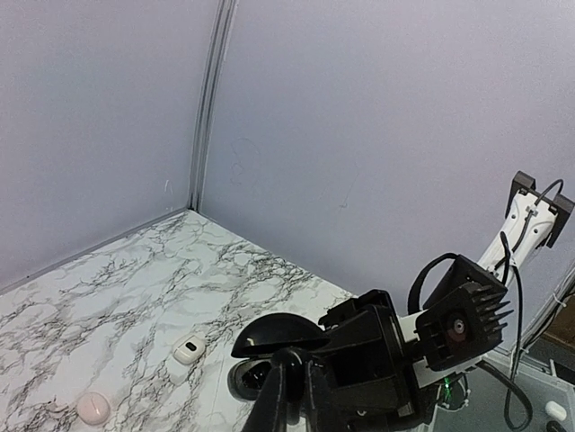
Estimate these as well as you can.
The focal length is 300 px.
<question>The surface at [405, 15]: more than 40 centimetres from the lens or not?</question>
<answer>yes</answer>
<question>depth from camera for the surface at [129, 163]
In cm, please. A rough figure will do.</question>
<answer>Looking through the camera, the surface at [129, 163] is about 66 centimetres away.</answer>
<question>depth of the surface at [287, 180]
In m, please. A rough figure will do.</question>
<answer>The distance between the lens and the surface at [287, 180] is 0.76 metres.</answer>
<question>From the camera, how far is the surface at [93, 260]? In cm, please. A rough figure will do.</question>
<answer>The surface at [93, 260] is at a depth of 58 centimetres.</answer>
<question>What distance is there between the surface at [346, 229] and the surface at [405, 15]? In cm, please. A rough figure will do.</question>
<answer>The distance of the surface at [346, 229] from the surface at [405, 15] is about 51 centimetres.</answer>
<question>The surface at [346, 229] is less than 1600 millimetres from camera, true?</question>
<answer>yes</answer>
